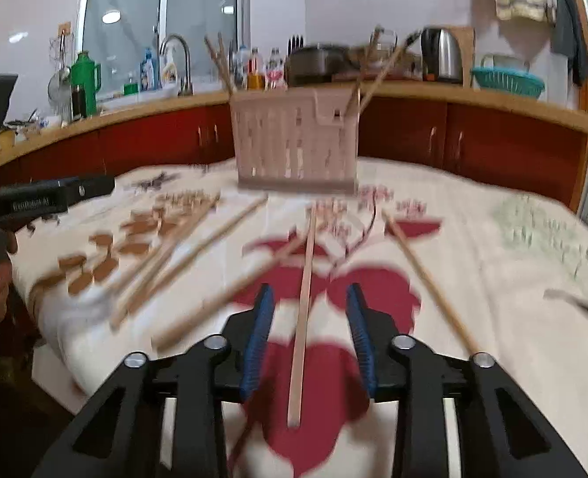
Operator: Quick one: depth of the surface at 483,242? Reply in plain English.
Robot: Somewhere near 242 millimeters.
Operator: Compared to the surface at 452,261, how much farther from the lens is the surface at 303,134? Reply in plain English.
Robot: Estimated 123 millimeters.
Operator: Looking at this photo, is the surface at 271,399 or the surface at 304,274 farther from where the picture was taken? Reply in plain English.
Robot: the surface at 304,274
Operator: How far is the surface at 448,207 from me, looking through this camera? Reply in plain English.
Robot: Close to 326 millimeters.
